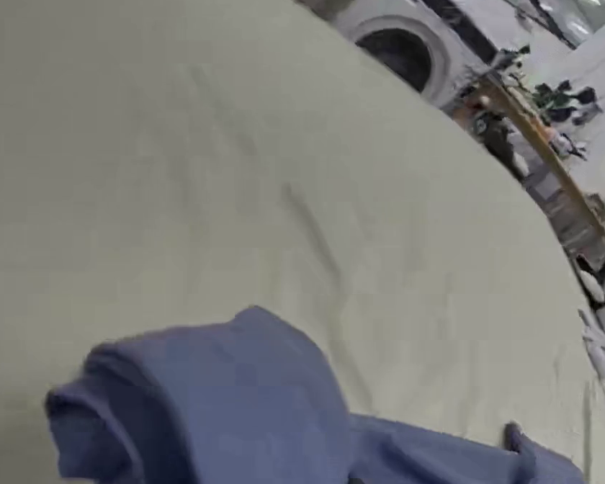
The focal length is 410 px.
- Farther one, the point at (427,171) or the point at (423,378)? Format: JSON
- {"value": "point at (427,171)"}
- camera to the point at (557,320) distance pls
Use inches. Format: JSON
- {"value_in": 30.0}
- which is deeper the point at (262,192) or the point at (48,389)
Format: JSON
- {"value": "point at (262,192)"}
